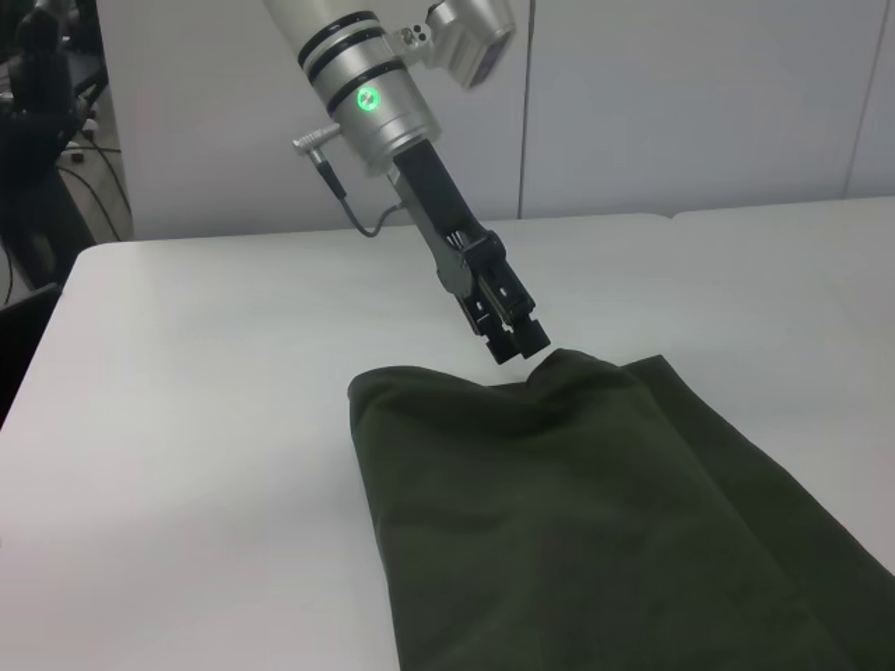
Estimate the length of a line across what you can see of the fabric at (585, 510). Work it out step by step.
Physical size ≈ 25.1 cm
Edge pixels: (371, 510), (824, 510)
Size in pixels = 824 − 371 = 453 px
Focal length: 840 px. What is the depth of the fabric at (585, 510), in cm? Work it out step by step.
Distance = focal length × physical size / size in pixels = 840 × 25.1 / 453 = 46.5 cm
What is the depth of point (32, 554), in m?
0.438
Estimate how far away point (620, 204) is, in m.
0.952
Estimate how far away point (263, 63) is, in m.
0.811
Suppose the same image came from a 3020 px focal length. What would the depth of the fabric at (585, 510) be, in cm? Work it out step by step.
Distance = focal length × physical size / size in pixels = 3020 × 25.1 / 453 = 167.3 cm
